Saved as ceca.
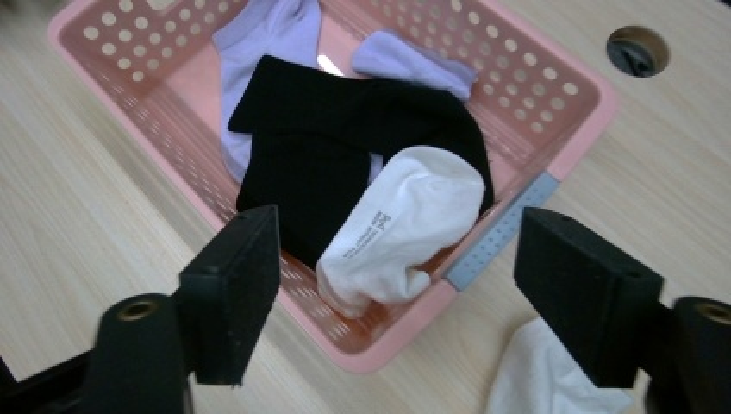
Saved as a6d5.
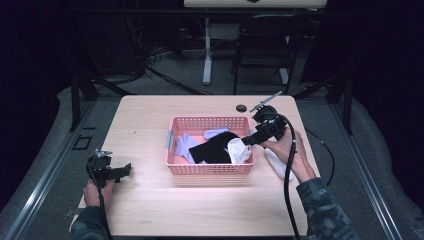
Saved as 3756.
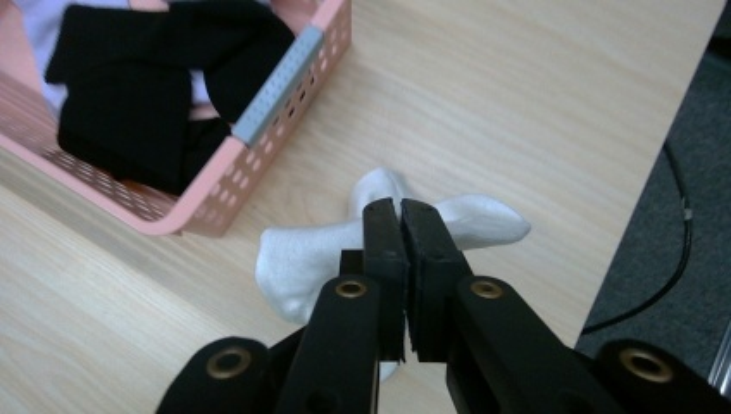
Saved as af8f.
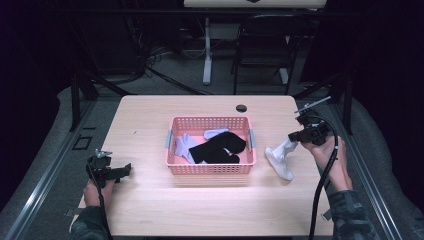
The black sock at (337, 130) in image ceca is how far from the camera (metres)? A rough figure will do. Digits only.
0.26
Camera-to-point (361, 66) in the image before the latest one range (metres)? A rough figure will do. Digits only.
0.30
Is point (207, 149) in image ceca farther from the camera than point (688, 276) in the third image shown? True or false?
False
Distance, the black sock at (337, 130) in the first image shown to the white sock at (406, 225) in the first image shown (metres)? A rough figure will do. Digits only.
0.08
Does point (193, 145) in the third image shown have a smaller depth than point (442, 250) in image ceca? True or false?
False
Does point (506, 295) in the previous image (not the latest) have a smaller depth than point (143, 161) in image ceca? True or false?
True
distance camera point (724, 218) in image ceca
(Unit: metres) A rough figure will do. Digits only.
0.27
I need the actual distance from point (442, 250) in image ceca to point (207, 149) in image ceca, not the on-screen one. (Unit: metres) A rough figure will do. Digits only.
0.20
